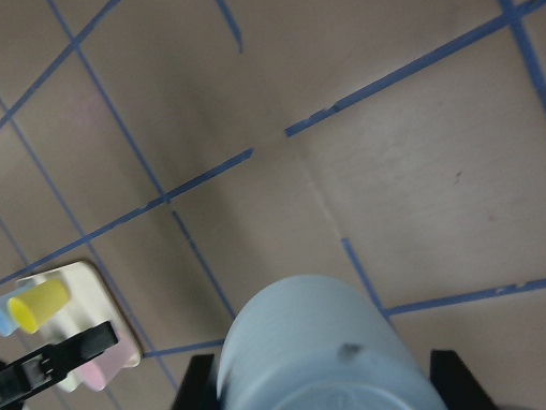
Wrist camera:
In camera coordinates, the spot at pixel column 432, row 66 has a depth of 439 millimetres.
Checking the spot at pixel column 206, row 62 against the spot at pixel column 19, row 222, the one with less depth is the spot at pixel column 206, row 62.
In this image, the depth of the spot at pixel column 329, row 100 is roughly 508 millimetres.
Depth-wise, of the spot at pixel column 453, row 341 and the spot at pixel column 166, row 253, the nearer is the spot at pixel column 453, row 341.
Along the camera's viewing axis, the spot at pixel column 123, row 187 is 748 millimetres out.
